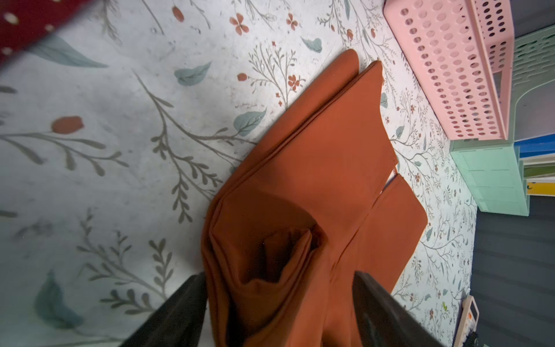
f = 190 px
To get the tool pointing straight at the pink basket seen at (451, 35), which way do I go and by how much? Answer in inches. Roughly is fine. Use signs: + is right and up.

[+9, +5]

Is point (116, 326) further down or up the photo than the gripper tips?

down

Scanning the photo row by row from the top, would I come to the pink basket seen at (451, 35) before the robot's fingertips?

yes

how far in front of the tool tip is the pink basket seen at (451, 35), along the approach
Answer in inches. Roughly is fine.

9

